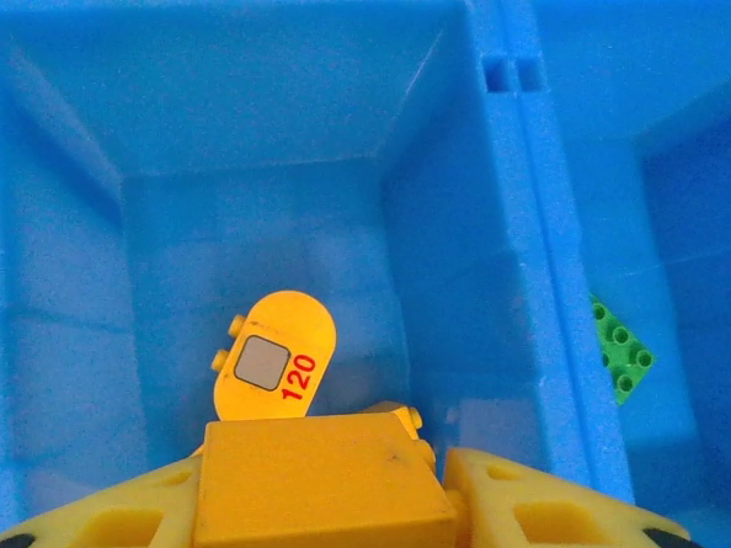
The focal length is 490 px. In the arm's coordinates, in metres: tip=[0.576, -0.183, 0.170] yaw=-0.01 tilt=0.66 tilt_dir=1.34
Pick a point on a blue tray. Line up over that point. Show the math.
Blue tray: at (54, 248)
Where the gripper would land: (334, 480)
Gap right in the picture ≈ -0.078 m
Gap up in the picture ≈ 0.061 m
Picture right, in the arm's axes = (cos(yaw), sin(yaw)) = (cos(-0.01), sin(-0.01)) = (1.000, -0.010)
Picture up, in the arm's axes = (-sin(yaw), cos(yaw)) = (0.010, 1.000)
Move = gap right × picture right + gap up × picture up = -0.078 × (1.000, -0.010) + 0.061 × (0.010, 1.000) = (-0.077, 0.062) m
New position = tip + move = (0.576, -0.183) + (-0.077, 0.062) = (0.499, -0.121) m
Length of the move = √((-0.077)² + 0.062²) = 0.099 m
Lined up to begin with (within 0.02 m)? 0.099 ≥ 0.02, so no
